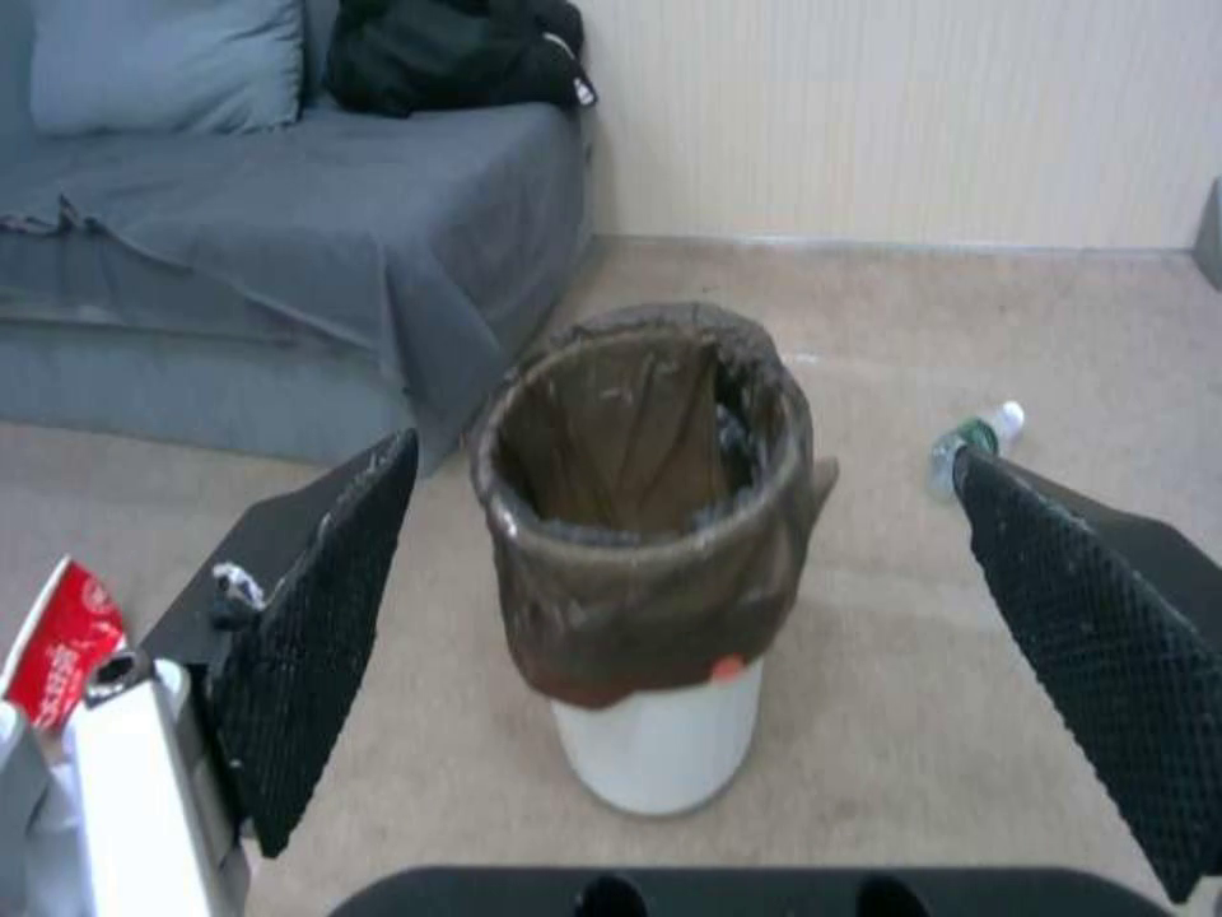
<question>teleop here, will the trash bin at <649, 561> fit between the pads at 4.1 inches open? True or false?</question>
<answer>False.</answer>
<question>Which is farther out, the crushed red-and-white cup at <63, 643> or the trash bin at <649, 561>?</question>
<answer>The crushed red-and-white cup is farther.</answer>
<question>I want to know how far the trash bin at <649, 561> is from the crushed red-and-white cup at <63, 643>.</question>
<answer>That's roughly 70.2 centimetres.</answer>
